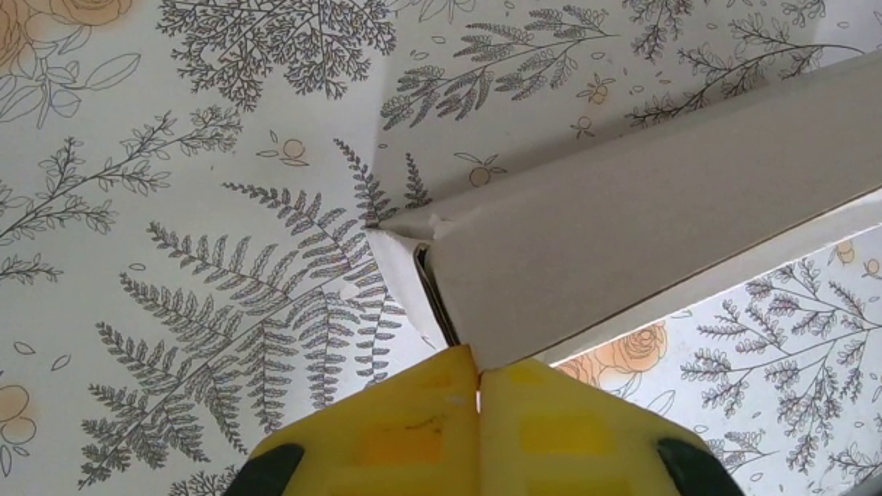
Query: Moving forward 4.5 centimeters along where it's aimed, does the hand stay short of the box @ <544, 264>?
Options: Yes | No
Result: No
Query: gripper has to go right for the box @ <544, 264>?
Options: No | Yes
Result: Yes
